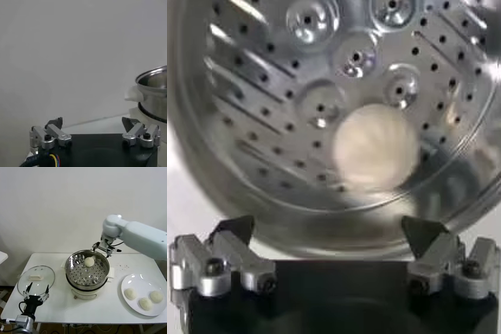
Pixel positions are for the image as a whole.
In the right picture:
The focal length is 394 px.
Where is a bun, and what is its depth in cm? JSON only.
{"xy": [374, 146], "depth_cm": 32.1}
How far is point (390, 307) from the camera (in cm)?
13.9
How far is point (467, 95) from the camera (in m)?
0.361
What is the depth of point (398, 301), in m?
0.143
